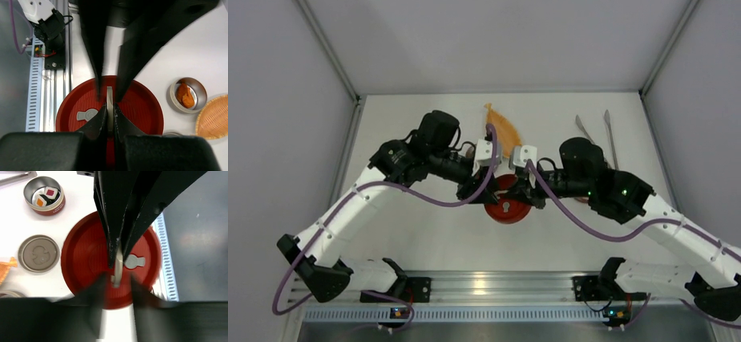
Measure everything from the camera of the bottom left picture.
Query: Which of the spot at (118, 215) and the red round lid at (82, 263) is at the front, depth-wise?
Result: spot at (118, 215)
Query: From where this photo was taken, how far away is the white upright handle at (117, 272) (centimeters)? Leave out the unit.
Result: 14
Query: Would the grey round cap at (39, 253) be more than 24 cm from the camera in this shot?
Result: Yes
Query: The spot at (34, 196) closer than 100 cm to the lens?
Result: Yes
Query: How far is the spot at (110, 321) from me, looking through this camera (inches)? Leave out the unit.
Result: 16
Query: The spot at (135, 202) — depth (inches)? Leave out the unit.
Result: 4
